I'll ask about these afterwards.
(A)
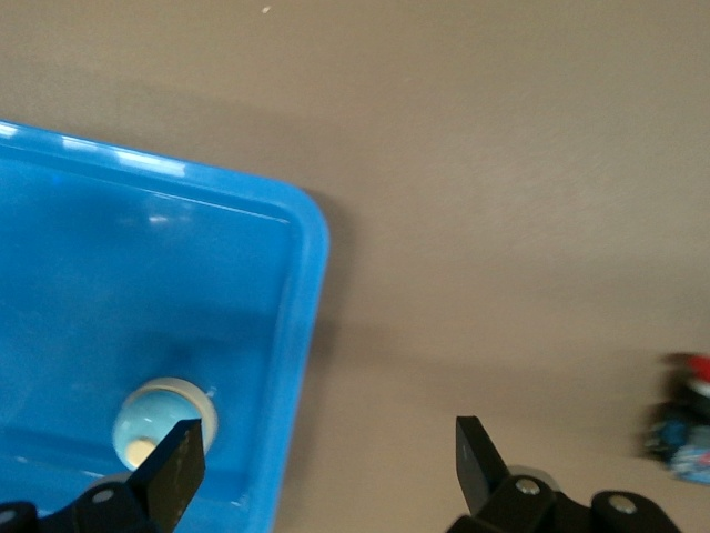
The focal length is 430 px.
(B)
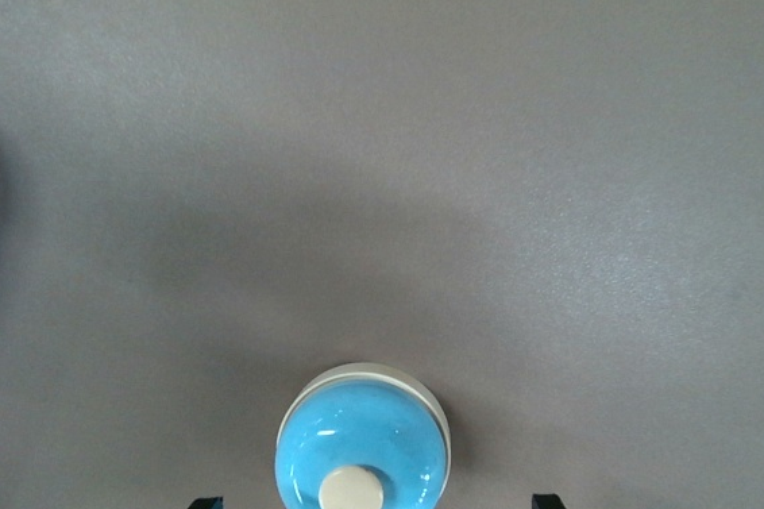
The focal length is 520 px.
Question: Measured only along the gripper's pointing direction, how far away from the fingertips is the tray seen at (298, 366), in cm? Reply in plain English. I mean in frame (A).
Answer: 10.2 cm from the fingertips.

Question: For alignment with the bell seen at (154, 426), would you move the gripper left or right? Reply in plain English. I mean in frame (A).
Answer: Left, I think.

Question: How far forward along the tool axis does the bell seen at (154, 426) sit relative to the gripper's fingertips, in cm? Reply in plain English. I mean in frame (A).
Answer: That'd be 9.8 cm.

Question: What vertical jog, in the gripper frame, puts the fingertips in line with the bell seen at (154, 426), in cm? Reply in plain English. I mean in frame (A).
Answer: Jog 5.1 cm down.

